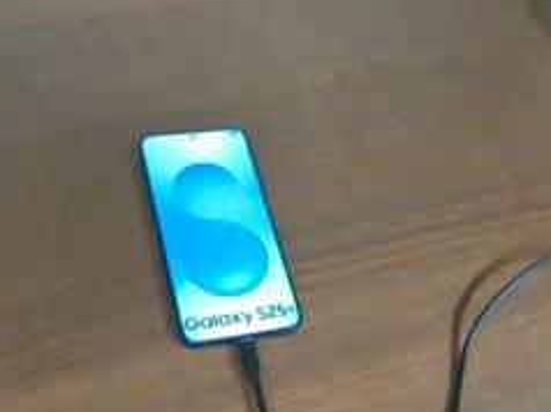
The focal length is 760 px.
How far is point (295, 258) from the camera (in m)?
0.497
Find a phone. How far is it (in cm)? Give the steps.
Position in the image: (234, 292)
Edge pixels: (163, 245), (272, 223)
Size in the image = sqrt((272 - 163)^2 + (245 - 223)^2) = 111 px
Physical size ≈ 7.3 cm
Distance = focal length * physical size / size in the image = 760 * 7.3 / 111 = 50.0 cm
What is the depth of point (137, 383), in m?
0.431
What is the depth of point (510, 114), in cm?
60.9
